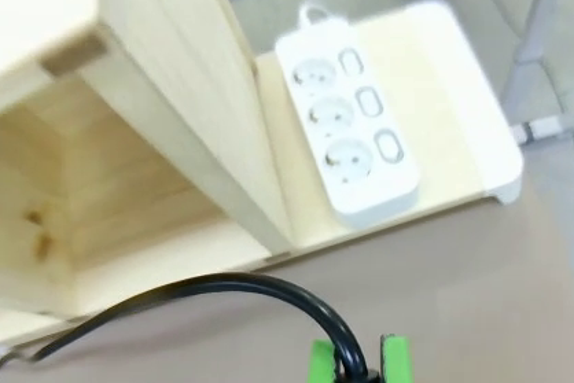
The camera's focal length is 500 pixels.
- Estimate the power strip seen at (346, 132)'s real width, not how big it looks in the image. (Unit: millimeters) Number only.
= 67
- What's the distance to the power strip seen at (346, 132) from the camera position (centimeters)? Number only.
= 37.9
